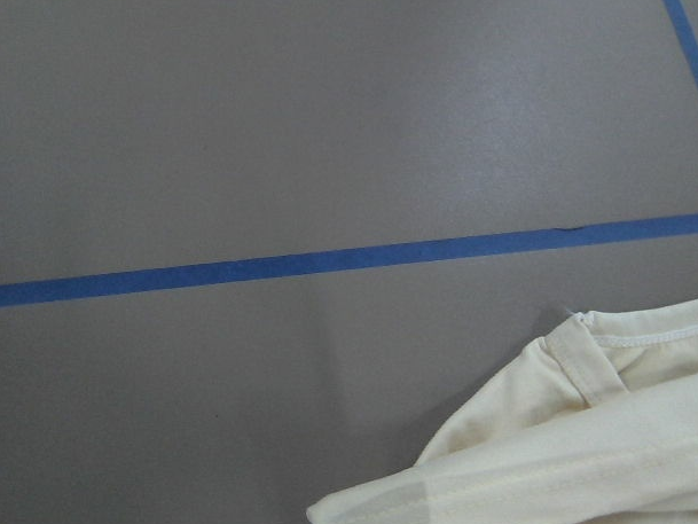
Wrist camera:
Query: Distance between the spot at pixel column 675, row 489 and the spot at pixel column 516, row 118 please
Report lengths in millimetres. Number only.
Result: 180
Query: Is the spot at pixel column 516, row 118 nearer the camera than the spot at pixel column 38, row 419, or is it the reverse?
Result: spot at pixel column 38, row 419
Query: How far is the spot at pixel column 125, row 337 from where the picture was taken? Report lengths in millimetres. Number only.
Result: 230
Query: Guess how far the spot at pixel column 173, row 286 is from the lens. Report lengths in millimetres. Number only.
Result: 238
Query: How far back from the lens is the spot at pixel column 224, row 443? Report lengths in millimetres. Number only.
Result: 218
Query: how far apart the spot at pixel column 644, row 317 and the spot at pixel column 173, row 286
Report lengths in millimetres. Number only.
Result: 210
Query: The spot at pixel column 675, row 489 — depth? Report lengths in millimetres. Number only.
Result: 210
